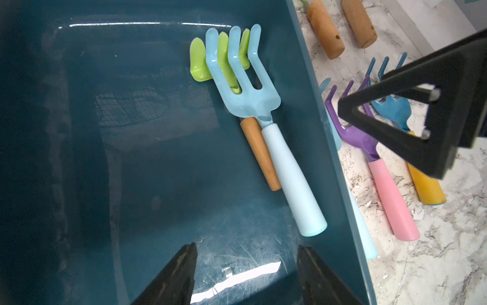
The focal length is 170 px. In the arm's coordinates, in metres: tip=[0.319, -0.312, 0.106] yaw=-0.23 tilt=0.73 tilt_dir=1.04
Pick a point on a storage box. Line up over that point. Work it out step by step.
Storage box: pixel (132, 158)
Going straight down, the gripper lands at: (223, 226)
Error right in the image ≈ -0.092 m
Error up in the image ≈ 0.063 m
Image right, in the arm's axes = (cos(yaw), sin(yaw)) = (cos(-0.23), sin(-0.23)) = (0.974, -0.228)
Image up, in the arm's axes = (-sin(yaw), cos(yaw)) = (0.228, 0.974)
Move = error right × image right + error up × image up = -0.092 × (0.974, -0.228) + 0.063 × (0.228, 0.974) = (-0.075, 0.082) m
Goal = tip + move = (0.319, -0.312) + (-0.075, 0.082) = (0.244, -0.230) m
Length of the move = √((-0.075)² + 0.082²) = 0.111 m
Lined up already (within 0.02 m)? 0.111 ≥ 0.02, so no
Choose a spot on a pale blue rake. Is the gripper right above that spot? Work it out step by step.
Pale blue rake: pixel (279, 153)
Going straight down, the gripper lands at: (223, 226)
Error right in the image ≈ 0.047 m
Error up in the image ≈ 0.066 m
Image right, in the arm's axes = (cos(yaw), sin(yaw)) = (cos(-0.23), sin(-0.23)) = (0.974, -0.228)
Image up, in the arm's axes = (-sin(yaw), cos(yaw)) = (0.228, 0.974)
Move = error right × image right + error up × image up = 0.047 × (0.974, -0.228) + 0.066 × (0.228, 0.974) = (0.061, 0.054) m
Goal = tip + move = (0.319, -0.312) + (0.061, 0.054) = (0.380, -0.258) m
Length of the move = √(0.061² + 0.054²) = 0.081 m
Lined up (within 0.02 m)? 0.081 ≥ 0.02, so no
